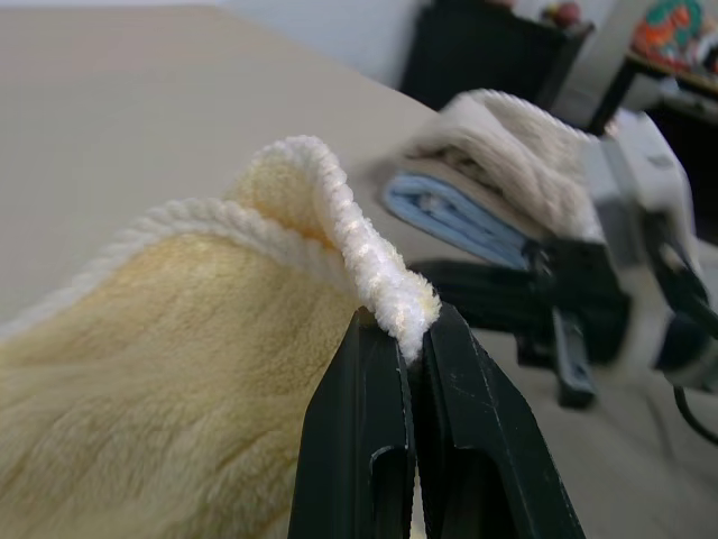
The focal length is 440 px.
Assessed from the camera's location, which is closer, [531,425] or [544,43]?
[531,425]

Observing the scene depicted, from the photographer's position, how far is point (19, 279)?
209 millimetres

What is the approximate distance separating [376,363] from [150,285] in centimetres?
10.4

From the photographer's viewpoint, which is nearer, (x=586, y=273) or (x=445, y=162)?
(x=586, y=273)

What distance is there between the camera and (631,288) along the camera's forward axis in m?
0.175

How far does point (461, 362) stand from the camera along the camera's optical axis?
71 millimetres

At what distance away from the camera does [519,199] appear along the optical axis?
1.019 ft

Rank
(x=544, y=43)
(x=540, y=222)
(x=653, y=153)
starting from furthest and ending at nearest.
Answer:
(x=544, y=43)
(x=540, y=222)
(x=653, y=153)

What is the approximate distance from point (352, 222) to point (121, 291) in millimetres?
98

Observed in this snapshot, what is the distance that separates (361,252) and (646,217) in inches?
4.57

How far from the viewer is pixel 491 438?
0.199ft

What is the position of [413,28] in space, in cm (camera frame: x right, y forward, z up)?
(14.0, 112.5, 62.5)

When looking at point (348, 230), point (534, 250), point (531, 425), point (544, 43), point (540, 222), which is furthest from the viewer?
point (544, 43)

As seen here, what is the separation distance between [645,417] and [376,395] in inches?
10.02

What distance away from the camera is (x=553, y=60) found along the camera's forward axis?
3.115 feet

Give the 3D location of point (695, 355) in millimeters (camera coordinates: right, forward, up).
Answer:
(135, 176, -33)

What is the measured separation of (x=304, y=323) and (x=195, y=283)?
4.4cm

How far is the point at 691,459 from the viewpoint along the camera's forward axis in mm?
235

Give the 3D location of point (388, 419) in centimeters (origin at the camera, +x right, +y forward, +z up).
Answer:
(0.4, 6.2, -2.1)

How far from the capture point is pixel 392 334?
2.96 inches

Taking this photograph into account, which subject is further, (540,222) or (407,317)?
(540,222)

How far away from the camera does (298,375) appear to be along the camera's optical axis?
111 mm

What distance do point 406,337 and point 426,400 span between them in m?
0.011
